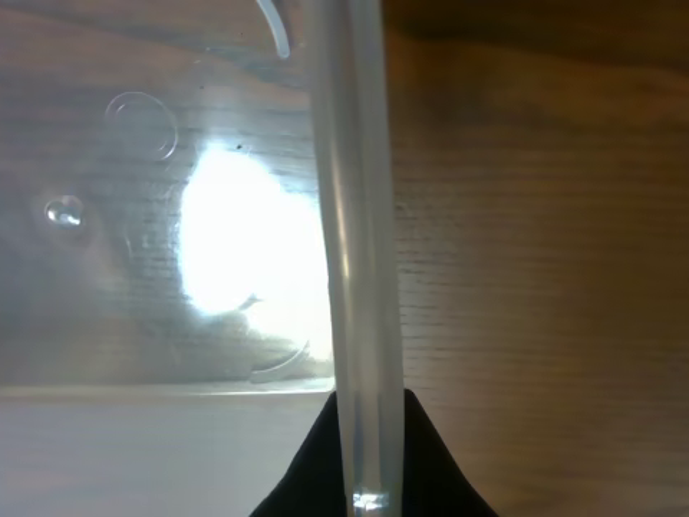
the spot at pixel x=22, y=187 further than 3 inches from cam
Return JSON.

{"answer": true}

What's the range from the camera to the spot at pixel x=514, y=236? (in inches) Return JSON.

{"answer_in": 5.9}

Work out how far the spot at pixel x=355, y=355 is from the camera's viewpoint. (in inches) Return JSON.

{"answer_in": 7.0}

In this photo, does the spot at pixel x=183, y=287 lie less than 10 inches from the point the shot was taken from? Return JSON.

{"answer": true}

